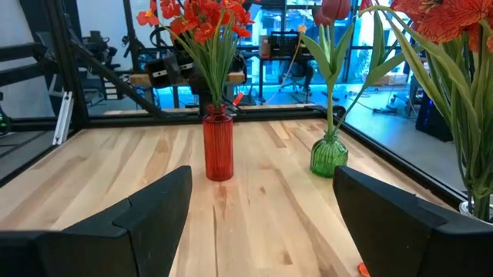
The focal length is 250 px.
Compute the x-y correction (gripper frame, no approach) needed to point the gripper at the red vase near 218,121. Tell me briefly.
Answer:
Go 5.5 cm left and 6.9 cm down.
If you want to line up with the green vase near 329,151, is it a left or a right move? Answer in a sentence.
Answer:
Compared with the jaws, the green vase near 329,151 is off to the right.
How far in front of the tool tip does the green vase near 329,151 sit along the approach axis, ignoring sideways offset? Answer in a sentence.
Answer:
In the gripper's forward direction, the gap from the tips to the green vase near 329,151 measures 31.0 cm.
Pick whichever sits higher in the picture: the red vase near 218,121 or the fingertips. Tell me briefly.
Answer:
In the picture, the red vase near 218,121 appears higher than the fingertips.
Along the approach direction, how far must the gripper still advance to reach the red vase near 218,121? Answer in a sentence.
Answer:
To be level with the red vase near 218,121, the gripper must still advance 30.0 cm.
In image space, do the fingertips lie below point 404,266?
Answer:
No.
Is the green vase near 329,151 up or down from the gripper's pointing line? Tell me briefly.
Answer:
You'd move down.
